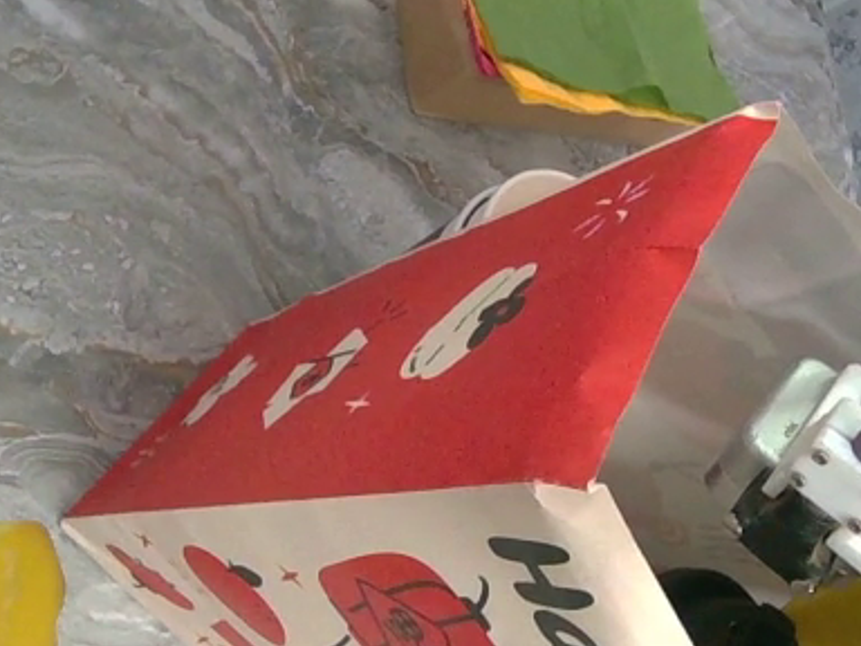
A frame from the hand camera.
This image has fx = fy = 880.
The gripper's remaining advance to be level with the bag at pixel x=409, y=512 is 5 cm.
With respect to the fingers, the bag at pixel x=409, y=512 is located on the left.
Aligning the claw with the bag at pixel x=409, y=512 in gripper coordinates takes 1 cm left and 4 cm down.
